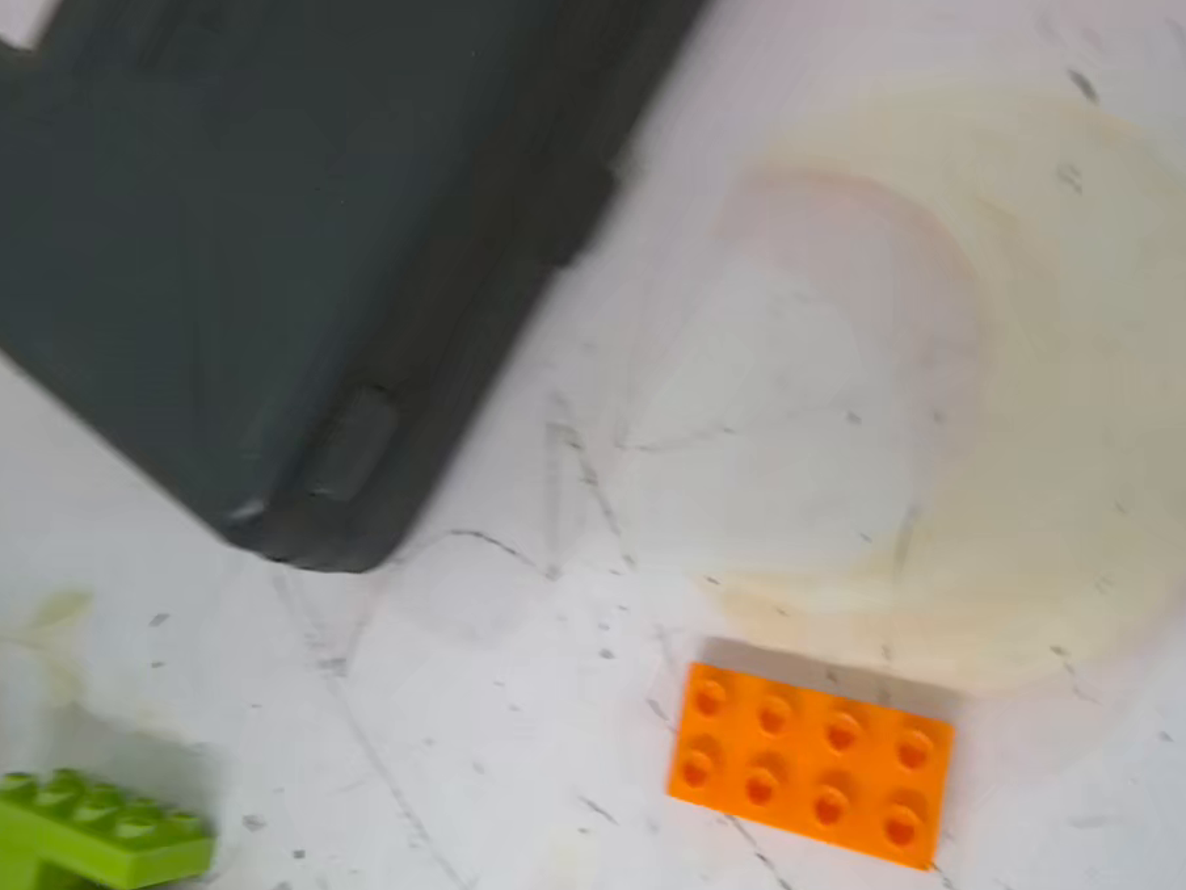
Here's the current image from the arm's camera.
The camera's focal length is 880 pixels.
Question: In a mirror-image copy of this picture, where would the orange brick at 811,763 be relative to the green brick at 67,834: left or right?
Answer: Left.

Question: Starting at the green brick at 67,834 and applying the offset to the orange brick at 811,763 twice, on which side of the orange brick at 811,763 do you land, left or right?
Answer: Right.

